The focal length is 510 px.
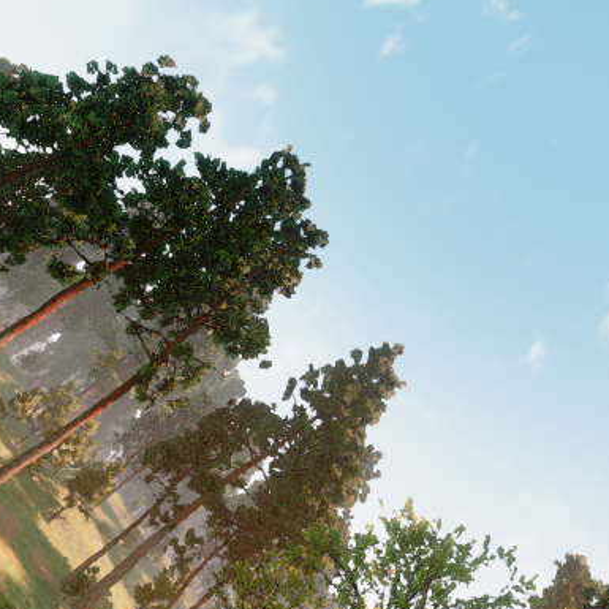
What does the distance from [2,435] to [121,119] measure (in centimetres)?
4370

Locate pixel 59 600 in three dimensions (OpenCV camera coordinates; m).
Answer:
(-19.44, 23.87, 41.83)

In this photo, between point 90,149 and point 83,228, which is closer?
point 83,228

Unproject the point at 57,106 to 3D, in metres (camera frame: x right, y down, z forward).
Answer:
(-16.30, -13.22, 36.68)

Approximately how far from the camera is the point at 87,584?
41051mm

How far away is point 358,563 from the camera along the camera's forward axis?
33636mm

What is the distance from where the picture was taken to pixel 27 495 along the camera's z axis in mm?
54257

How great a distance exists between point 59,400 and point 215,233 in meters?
42.3

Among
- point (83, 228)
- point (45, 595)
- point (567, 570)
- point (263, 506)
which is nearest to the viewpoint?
point (83, 228)

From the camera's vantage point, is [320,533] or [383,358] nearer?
[320,533]

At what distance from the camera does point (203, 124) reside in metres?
42.3

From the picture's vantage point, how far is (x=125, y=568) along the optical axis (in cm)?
4671

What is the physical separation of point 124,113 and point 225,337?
18.1m

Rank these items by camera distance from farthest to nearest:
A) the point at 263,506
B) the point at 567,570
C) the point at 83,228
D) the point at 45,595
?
the point at 567,570, the point at 263,506, the point at 45,595, the point at 83,228

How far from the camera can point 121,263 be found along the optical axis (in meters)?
37.5

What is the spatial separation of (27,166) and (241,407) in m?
31.9

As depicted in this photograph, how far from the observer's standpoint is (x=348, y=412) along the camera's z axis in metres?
54.6

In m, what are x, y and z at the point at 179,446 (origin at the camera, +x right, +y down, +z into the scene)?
(-13.13, 15.45, 55.59)

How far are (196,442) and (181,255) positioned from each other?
23.3 meters

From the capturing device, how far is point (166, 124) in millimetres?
42169

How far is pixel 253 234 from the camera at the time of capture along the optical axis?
150 feet

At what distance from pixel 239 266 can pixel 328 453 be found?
24865mm
